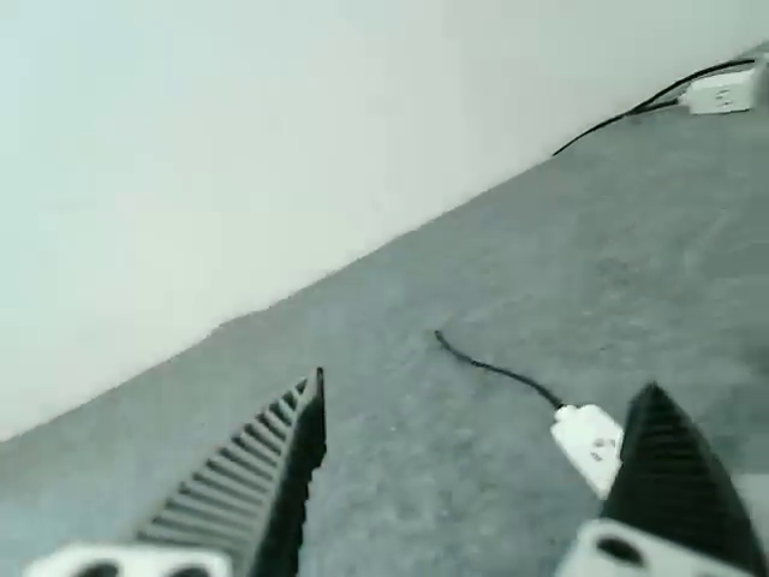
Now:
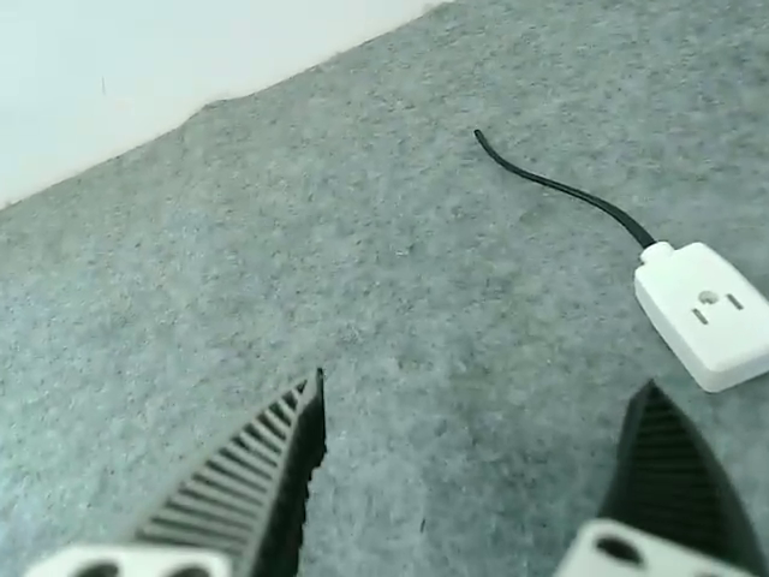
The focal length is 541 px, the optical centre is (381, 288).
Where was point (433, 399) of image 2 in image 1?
[426, 539]
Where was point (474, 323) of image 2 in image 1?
[448, 478]
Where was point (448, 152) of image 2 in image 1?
[418, 347]
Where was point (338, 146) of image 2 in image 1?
[336, 346]
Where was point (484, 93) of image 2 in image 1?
[440, 301]
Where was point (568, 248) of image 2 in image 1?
[510, 415]
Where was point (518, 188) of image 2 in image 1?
[469, 373]
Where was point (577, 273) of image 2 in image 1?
[517, 433]
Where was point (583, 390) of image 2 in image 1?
[529, 520]
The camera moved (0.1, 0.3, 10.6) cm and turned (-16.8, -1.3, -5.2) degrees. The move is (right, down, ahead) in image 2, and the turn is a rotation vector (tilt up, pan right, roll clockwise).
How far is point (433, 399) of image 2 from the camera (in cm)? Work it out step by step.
Match in image 1: (426, 539)
Lens distortion: small
Without the rotation = (426, 539) rotated by (16.8, 1.3, 5.2) degrees = (420, 369)
Disparity in y = 369 - 399 = -30 px
Pixels from centre = 369 - 288 = 81 px
Depth = (focal length * move down - pixels from centre * move ahead) / disparity = (541 * 0.3 - 81 * 10.6) / (-30) = (162.3 - 858.6) / (-30) = -696.3 / (-30) = 23.2 cm
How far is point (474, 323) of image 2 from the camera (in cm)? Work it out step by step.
Match in image 1: (448, 478)
Lens distortion: small
Without the rotation = (448, 478) rotated by (16.8, 1.3, 5.2) degrees = (447, 318)
Disparity in x = 447 - 474 = -27 px
Pixels from centre = 447 - 381 = 66 px
Depth = (focal length * move right - pixels from centre * move ahead) / disparity = (541 * 0.1 - 66 * 10.6) / (-27) = (54.1 - 699.6) / (-27) = -645.5 / (-27) = 23.9 cm
